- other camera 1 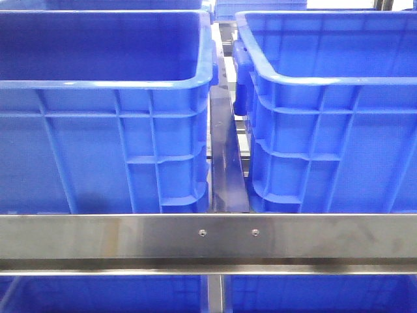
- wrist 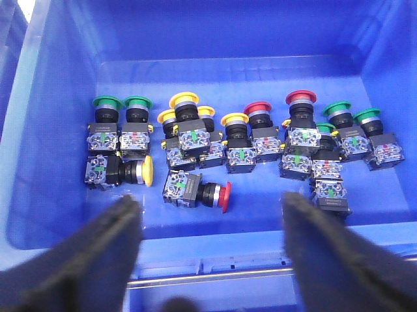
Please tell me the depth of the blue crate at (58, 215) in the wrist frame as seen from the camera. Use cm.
30.4
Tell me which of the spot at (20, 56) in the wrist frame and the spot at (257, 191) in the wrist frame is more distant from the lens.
spot at (257, 191) in the wrist frame
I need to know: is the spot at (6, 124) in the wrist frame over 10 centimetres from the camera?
Yes
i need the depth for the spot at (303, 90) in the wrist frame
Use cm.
40.1
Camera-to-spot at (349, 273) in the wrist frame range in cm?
7.8
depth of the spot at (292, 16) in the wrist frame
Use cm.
43.3
